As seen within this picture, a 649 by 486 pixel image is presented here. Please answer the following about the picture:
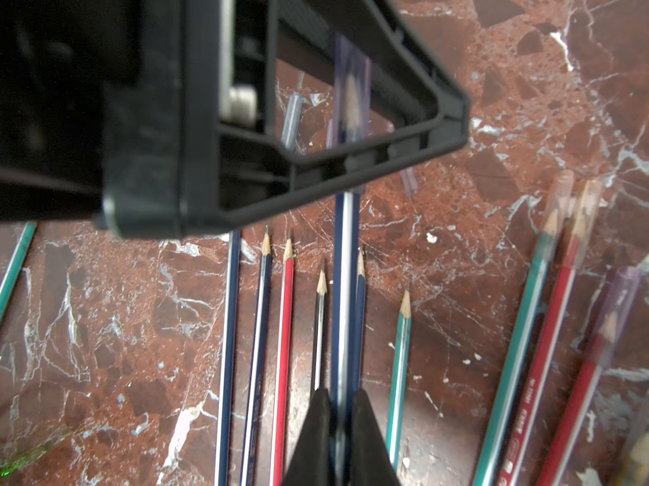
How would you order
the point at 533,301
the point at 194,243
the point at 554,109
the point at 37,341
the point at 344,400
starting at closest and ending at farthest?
1. the point at 344,400
2. the point at 533,301
3. the point at 554,109
4. the point at 194,243
5. the point at 37,341

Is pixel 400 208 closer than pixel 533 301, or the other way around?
pixel 533 301

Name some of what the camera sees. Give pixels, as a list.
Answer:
- purple see-through cover (351, 92)

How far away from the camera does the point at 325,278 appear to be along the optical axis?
0.170 m

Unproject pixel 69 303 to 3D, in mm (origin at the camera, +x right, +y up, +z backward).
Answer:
(-203, -45, -228)

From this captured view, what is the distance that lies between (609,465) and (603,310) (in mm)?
66

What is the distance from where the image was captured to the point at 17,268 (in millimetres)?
248

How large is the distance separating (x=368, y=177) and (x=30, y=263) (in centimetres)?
32.4

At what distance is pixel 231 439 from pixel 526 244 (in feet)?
0.666

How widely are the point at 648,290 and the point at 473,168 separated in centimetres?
10.1

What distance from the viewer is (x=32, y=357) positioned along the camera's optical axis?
8.99 inches

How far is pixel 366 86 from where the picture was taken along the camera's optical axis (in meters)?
0.080

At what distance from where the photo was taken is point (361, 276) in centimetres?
16.1

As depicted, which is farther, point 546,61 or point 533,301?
point 546,61

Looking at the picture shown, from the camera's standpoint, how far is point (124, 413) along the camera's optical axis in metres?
0.195

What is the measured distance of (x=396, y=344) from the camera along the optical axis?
0.493 ft

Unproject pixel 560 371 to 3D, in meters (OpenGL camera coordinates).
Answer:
(0.118, -0.060, -0.130)

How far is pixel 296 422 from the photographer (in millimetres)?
161
